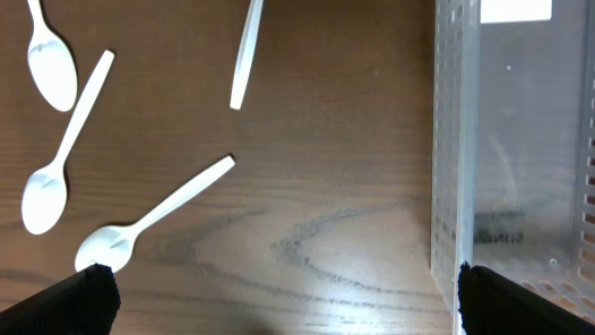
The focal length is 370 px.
Could you estimate how far the spot at pixel (x=33, y=84) is from the camera, in centimetres? Answer in JSON.

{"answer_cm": 28.8}

Find the depth of the spot at pixel (x=274, y=126). In centimetres, please. Answer in JSON.

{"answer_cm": 28.4}

Compute the depth of the spot at pixel (x=154, y=187) in camera coordinates. In centimetres, please. Answer in JSON.

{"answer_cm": 29.5}

Distance, the spot at pixel (x=96, y=44) to the spot at pixel (x=220, y=14), in centimetres? Answer in JSON.

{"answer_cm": 10.3}

Quick one: depth of the spot at pixel (x=96, y=44), in centimetres? Answer in JSON.

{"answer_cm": 28.2}

Please give distance of the spot at pixel (x=1, y=119) from the spot at pixel (x=274, y=126). In centimetres, please. Answer in JSON.

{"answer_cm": 23.0}

